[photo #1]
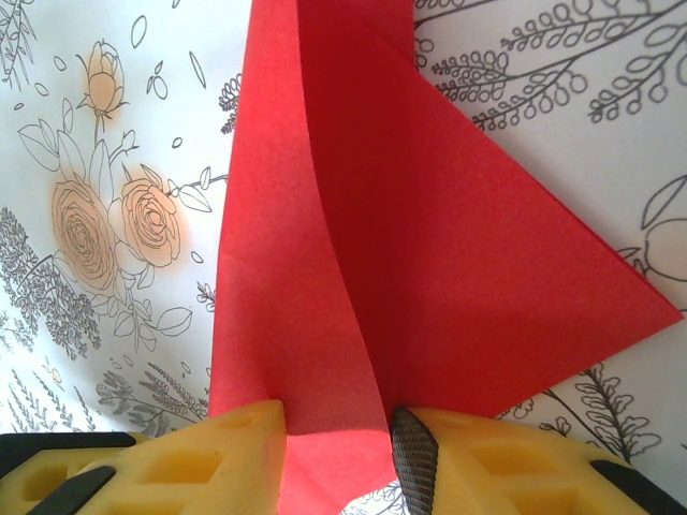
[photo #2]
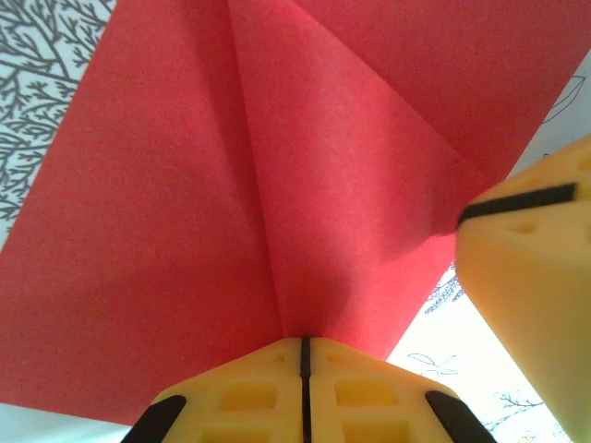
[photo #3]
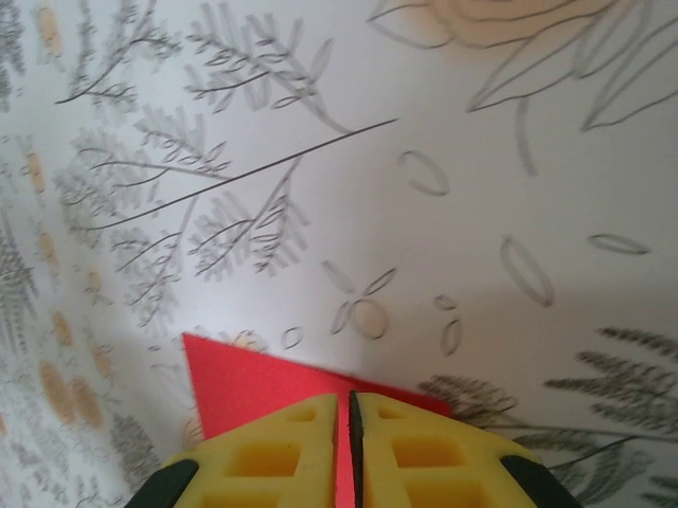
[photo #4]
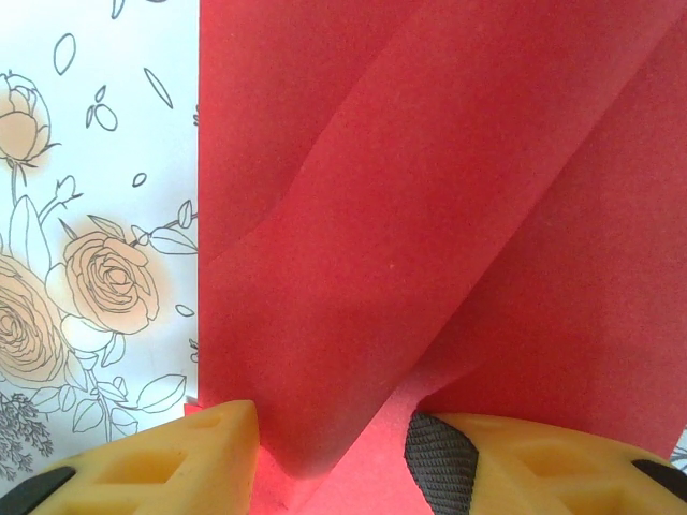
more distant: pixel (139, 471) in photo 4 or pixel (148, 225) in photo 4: Pixel (148, 225) in photo 4.
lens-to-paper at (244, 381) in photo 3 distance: 0.12 m.
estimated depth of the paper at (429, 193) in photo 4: 0.07 m.
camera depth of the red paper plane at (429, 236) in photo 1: 0.07 m.
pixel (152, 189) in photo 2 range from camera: 0.07 m.
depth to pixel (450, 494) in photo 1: 0.07 m.
